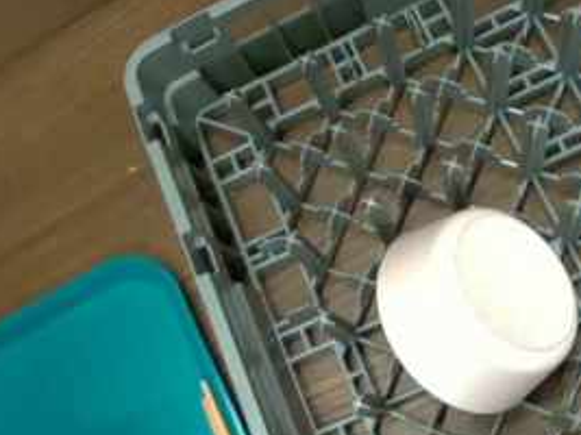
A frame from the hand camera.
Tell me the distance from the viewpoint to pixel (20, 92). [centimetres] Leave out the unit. 63.8
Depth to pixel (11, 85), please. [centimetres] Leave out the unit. 64.3
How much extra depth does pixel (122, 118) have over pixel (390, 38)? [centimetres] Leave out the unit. 10.5
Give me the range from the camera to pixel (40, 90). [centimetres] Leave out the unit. 63.3
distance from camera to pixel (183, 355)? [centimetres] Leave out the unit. 52.2
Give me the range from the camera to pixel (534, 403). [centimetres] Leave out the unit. 43.8
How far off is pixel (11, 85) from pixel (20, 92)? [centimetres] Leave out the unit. 1.3
